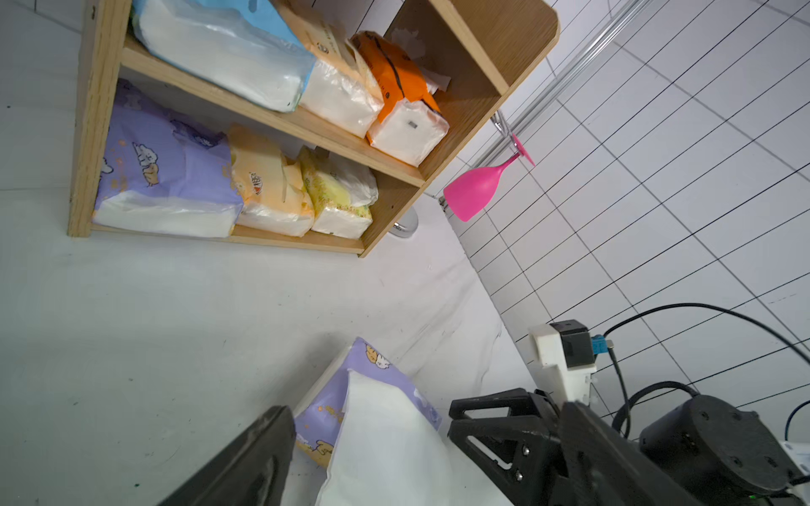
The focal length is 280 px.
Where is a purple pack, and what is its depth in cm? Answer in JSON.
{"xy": [167, 188], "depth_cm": 24.6}
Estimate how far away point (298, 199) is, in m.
0.36
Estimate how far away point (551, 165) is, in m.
0.80
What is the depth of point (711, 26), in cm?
61.2
